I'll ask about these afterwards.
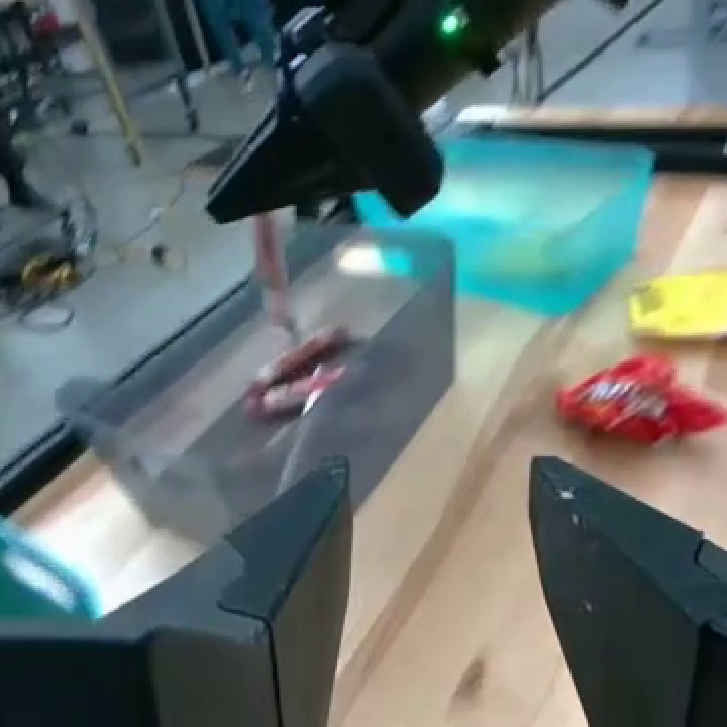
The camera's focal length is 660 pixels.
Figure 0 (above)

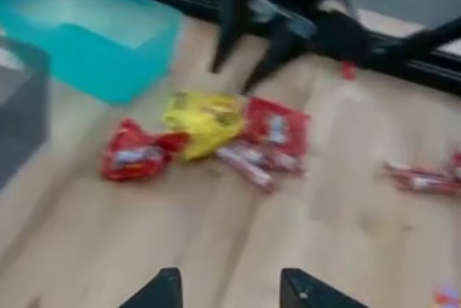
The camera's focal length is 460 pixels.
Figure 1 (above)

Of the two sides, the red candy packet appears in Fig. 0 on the right.
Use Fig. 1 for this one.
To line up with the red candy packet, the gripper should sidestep left.
